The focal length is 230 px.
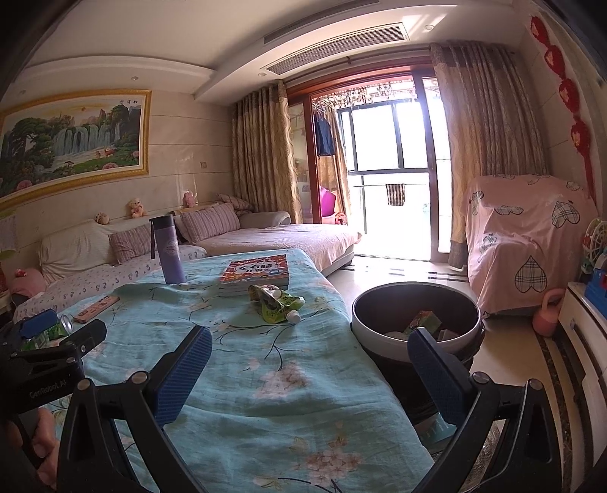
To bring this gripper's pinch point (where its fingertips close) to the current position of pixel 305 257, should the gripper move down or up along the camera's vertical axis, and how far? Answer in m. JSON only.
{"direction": "up", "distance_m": 0.046}

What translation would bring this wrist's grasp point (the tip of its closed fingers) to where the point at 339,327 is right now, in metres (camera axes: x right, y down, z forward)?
(0.042, 0.057, 0.184)

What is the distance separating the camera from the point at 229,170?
117.81 inches

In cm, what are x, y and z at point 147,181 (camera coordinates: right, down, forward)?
(-178.3, -87.9, 203.2)

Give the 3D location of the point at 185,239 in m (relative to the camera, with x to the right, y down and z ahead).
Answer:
(-1.272, -0.211, 2.170)

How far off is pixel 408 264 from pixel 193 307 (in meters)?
2.089

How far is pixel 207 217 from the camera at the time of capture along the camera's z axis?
2263mm

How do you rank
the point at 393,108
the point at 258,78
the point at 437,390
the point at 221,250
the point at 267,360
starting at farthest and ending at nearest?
the point at 393,108
the point at 258,78
the point at 221,250
the point at 267,360
the point at 437,390

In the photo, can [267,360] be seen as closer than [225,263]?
Yes

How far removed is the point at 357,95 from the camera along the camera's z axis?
2.438 meters

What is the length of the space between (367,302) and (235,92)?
10.488 feet

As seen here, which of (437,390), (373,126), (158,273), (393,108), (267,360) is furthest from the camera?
(373,126)

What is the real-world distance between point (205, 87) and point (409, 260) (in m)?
3.193

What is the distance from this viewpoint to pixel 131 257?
1.628 meters

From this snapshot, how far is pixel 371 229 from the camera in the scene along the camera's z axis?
370.7cm

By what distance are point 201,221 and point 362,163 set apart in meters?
2.773

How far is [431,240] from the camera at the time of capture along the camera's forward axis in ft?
6.812

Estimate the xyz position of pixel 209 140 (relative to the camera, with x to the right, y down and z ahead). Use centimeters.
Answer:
(-132.8, -160.9, 264.9)

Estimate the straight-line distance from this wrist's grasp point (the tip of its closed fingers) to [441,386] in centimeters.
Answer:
7.9

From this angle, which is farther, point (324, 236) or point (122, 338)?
point (324, 236)

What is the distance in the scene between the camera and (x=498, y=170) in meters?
1.378

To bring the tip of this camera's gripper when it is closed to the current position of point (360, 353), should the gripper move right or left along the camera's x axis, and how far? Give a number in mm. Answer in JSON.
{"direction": "right", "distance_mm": 60}

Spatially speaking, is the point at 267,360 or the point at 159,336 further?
the point at 159,336

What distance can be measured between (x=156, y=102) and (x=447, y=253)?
12.032ft

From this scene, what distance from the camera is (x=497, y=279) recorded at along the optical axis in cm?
84.7

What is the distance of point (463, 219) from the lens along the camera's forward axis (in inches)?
64.99

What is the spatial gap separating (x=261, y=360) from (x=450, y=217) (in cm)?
206.8
